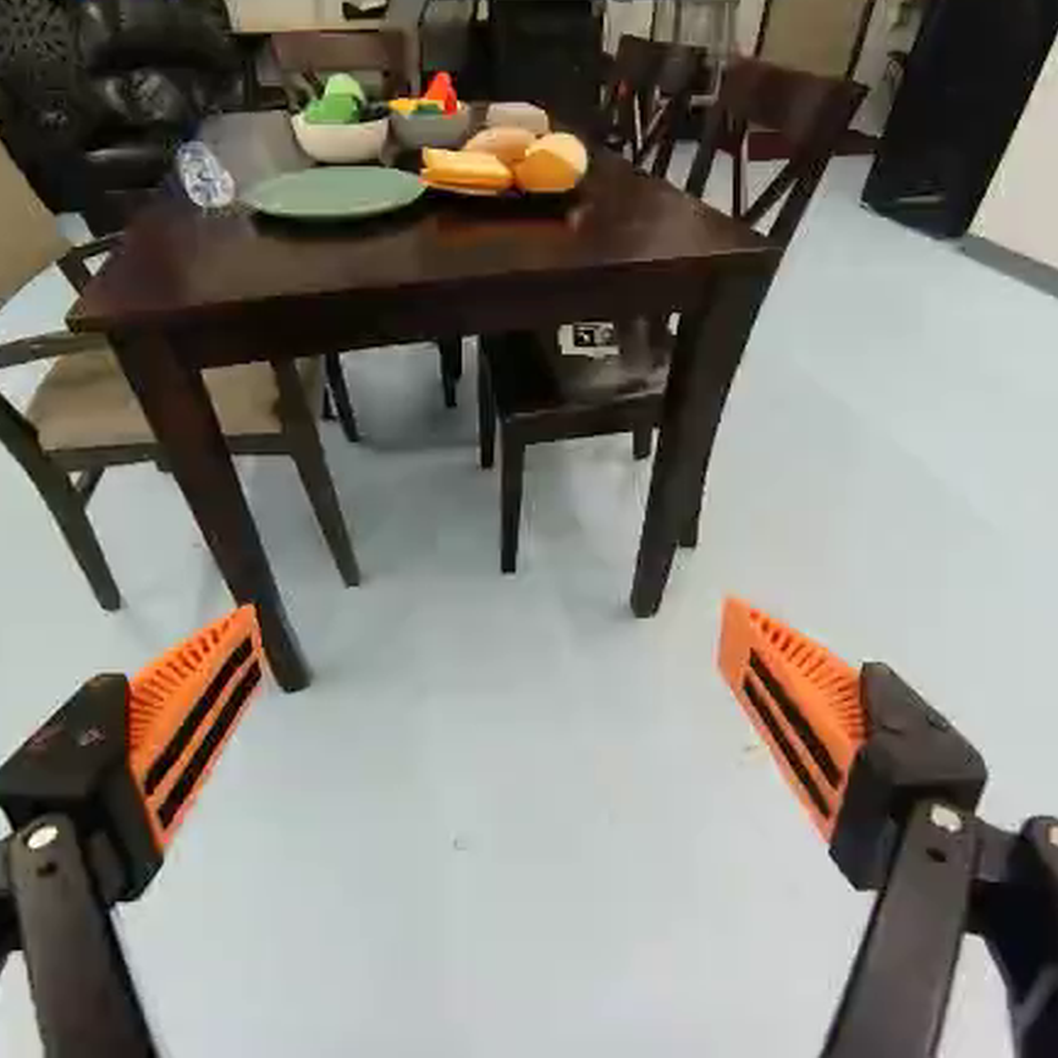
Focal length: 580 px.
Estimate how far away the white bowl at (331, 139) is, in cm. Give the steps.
True span ≈ 14.4 cm
Opposite edges: (295, 137), (383, 142)
Span in pixels = √((383 − 295)² + (142 − 137)²) = 88 px
Distance = focal length × true span ÷ span in pixels = 580 × 14.4 ÷ 88 = 94.9 cm
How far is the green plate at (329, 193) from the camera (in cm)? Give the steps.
True span ≈ 25.7 cm
Opposite edges: (245, 193), (421, 193)
Span in pixels = 421 − 245 = 176 px
Distance = focal length × true span ÷ span in pixels = 580 × 25.7 ÷ 176 = 84.7 cm
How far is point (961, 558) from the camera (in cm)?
128.0
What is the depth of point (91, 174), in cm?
257.2
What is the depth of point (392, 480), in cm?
145.1
